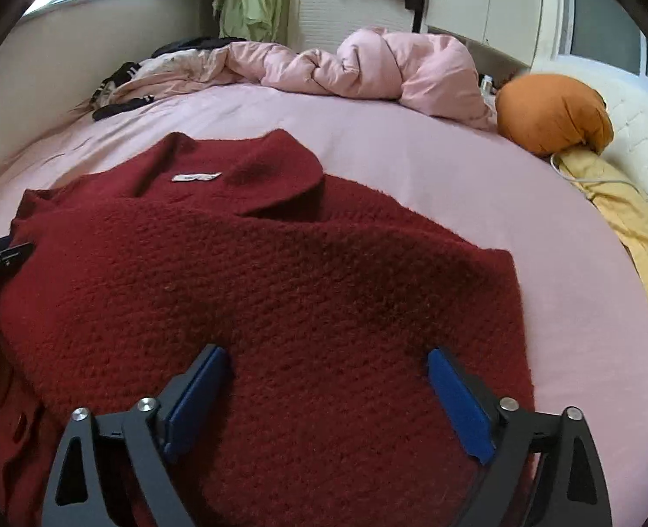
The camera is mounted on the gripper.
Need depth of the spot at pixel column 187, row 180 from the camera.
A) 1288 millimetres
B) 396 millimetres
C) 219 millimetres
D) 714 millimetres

C) 219 millimetres

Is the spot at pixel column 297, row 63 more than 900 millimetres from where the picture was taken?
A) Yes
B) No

B) No

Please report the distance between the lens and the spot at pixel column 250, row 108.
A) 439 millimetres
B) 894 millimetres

A) 439 millimetres

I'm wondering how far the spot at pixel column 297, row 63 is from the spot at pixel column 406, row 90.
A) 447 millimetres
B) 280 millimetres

B) 280 millimetres

